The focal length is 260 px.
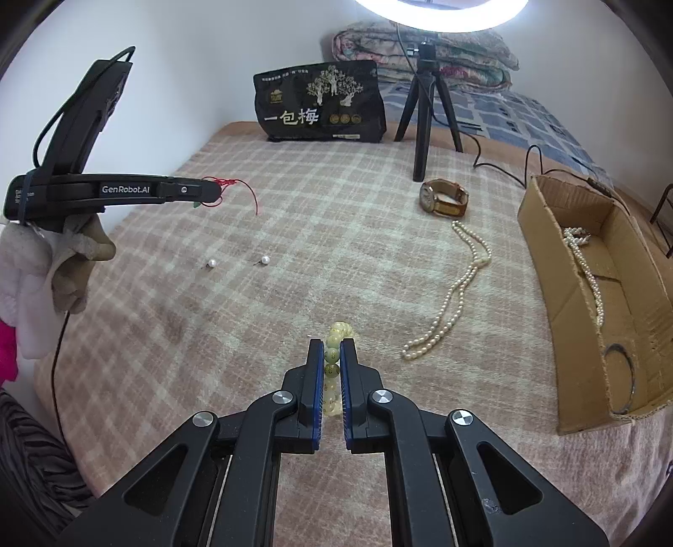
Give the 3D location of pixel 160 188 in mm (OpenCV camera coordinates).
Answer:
(-108, -58, 131)

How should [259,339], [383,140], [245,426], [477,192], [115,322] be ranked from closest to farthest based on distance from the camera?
[245,426]
[259,339]
[115,322]
[477,192]
[383,140]

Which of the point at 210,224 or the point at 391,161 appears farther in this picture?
the point at 391,161

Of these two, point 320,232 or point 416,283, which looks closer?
point 416,283

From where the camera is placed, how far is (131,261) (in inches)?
11.58

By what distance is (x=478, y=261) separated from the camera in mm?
217

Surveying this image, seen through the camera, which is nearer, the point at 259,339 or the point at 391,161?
the point at 259,339

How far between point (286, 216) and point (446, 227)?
7.14 inches

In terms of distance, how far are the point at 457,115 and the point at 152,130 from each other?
73.3 centimetres

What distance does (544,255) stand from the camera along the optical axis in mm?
183

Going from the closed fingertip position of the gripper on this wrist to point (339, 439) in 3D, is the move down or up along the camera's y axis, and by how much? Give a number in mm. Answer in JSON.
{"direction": "down", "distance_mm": 72}

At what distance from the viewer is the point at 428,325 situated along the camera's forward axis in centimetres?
19.2

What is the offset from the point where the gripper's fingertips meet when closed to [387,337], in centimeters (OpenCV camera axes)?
(4.2, 0.8, 6.2)

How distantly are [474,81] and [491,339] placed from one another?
105.2cm

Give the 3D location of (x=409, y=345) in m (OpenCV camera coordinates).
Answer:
(0.059, 0.050, 0.185)

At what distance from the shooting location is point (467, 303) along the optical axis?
199mm

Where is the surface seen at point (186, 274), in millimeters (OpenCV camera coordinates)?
(-163, -6, 261)

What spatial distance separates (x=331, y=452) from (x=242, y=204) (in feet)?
1.006

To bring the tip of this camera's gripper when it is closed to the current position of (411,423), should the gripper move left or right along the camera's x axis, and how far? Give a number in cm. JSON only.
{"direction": "right", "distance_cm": 2.1}

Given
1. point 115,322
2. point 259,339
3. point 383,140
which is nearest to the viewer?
point 259,339

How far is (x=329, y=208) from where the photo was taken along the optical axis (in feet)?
0.971

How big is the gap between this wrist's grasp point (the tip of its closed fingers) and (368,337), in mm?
71

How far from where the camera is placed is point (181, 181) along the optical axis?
0.521ft

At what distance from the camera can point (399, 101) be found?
1.946 ft

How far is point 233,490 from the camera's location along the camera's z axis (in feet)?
0.125

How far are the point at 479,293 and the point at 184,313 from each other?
28.0 cm

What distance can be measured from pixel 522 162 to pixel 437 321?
379mm
